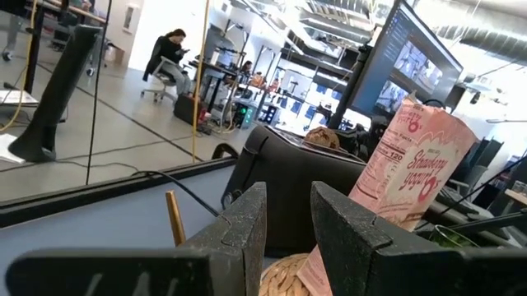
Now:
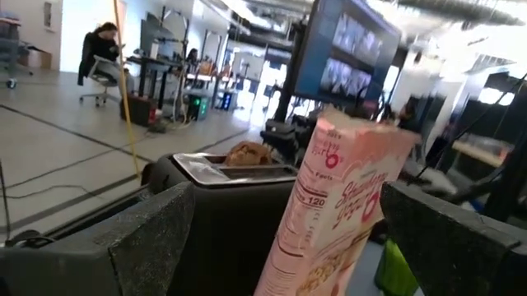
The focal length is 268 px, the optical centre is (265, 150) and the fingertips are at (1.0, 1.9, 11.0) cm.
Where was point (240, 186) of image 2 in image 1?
[321, 154]
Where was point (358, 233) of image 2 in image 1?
[412, 210]
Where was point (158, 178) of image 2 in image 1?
[256, 139]
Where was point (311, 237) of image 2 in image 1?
[386, 185]
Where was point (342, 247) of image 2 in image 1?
[399, 217]
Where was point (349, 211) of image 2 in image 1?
[412, 181]
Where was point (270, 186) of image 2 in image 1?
[341, 161]
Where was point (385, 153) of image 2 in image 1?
[450, 138]
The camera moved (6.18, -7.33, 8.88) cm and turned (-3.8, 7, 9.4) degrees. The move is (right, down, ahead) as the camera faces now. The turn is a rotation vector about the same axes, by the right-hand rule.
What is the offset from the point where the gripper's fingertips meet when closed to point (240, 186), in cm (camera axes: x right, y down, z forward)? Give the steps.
Match in image 1: (321, 154)
Lens distortion: small
Without the rotation = (321, 154) rotated by (3.8, -7, -9.4) degrees = (286, 130)
Disparity in y = 130 − 186 = -56 px
Pixels from centre = 130 − 150 = -20 px
Depth = (focal length × move down − pixels from centre × move ahead) ÷ disparity = (268 × (-7.33) − (-20) × 8.88) ÷ (-56) = (-1964.44 − (-177.6)) ÷ (-56) = -1786.84 ÷ (-56) = 31.9 cm
Right of the camera = (x − centre x) × depth ÷ focal length = (240 − 265) × 31.9 ÷ 268 = -3.0 cm
Down from the camera = (y − centre y) × depth ÷ focal length = (186 − 150) × 31.9 ÷ 268 = 4.3 cm
Offset = (right, down, depth) − fingertips = (-3.0, 4.3, 31.9) − (1.0, 1.9, 11.0) = (-4.0, 2.4, 20.9) cm
Between the fingers? no
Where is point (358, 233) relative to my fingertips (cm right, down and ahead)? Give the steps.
Match in image 1: (412, 210)
Lens distortion: small
Without the rotation = (412, 210) rotated by (3.8, -7, -9.4) degrees = (377, 168)
Disparity in y = 168 − 233 = -65 px
Pixels from centre = 168 − 150 = 18 px
Depth = (focal length × move down − pixels from centre × move ahead) ÷ disparity = (268 × (-7.33) − 18 × 8.88) ÷ (-65) = (-1964.44 − 159.84) ÷ (-65) = -2124.28 ÷ (-65) = 32.7 cm
Right of the camera = (x − centre x) × depth ÷ focal length = (358 − 265) × 32.7 ÷ 268 = 11.3 cm
Down from the camera = (y − centre y) × depth ÷ focal length = (233 − 150) × 32.7 ÷ 268 = 10.1 cm
Offset = (right, down, depth) − fingertips = (11.3, 10.1, 32.7) − (1.0, 1.9, 11.0) = (10.3, 8.2, 21.7) cm
Between the fingers? no
